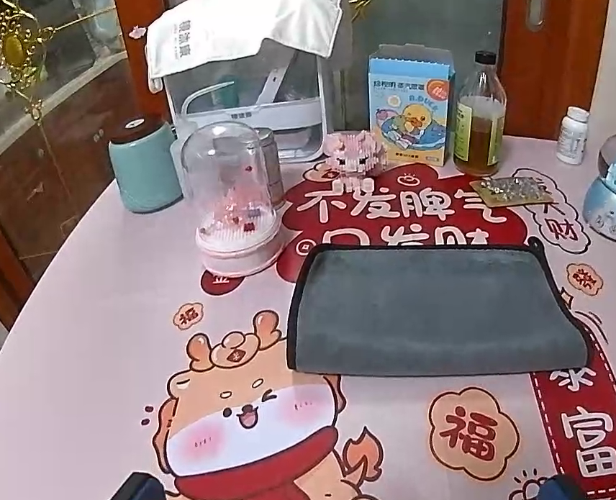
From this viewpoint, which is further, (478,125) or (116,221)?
(116,221)

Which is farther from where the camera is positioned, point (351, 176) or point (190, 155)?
point (351, 176)

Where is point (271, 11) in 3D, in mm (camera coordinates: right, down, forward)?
(-57, -347, 570)

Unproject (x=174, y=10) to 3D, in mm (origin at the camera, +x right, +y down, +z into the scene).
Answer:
(-212, -389, 607)

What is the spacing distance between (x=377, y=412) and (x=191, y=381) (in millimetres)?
184

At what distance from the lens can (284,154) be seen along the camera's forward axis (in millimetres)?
734

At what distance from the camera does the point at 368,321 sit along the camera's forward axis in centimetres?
43.1

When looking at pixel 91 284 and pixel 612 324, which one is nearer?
pixel 612 324

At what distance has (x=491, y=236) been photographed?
54.3 cm

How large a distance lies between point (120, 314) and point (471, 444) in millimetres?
418

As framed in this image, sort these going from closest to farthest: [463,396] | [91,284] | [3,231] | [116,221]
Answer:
1. [463,396]
2. [91,284]
3. [116,221]
4. [3,231]

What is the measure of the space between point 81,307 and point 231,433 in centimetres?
29.6

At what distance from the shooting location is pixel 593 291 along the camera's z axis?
17.78 inches

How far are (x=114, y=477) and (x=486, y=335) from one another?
380 mm

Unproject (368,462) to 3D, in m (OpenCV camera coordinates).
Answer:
(0.048, 0.172, 0.328)

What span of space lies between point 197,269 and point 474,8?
665mm

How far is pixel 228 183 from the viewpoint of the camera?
1.608 ft

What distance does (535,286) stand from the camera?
0.45 meters

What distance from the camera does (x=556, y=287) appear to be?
454 mm

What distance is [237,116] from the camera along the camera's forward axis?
66.7 centimetres

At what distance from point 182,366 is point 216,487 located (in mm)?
141

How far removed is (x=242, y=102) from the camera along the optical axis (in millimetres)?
676

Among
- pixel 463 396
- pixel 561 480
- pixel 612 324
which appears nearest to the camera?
pixel 561 480
